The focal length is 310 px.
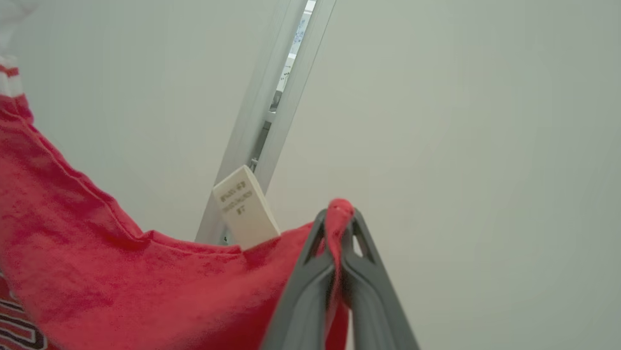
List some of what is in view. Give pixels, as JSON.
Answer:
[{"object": "small pale label", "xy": [246, 208]}]

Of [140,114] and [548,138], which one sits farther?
[140,114]

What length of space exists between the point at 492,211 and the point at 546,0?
278 millimetres

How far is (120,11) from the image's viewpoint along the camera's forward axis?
0.57 m

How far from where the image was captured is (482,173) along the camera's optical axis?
395 millimetres

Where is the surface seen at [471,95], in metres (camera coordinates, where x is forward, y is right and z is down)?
(0.408, 0.213, -0.104)

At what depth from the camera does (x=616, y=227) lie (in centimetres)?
34.8

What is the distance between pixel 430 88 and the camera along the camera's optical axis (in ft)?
1.39

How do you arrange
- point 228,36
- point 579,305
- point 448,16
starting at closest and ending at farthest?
point 579,305 → point 448,16 → point 228,36

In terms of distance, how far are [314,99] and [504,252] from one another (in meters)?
0.33

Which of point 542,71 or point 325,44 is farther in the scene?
point 325,44

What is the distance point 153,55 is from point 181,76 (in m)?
0.07

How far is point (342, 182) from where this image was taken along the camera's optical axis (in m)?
0.44

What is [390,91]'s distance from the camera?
1.438ft

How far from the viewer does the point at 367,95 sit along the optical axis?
447mm

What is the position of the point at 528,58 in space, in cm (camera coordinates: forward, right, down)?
(39.0, 27.9, -14.9)

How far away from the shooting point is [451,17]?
423 millimetres

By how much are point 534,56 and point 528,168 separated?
5.66 inches
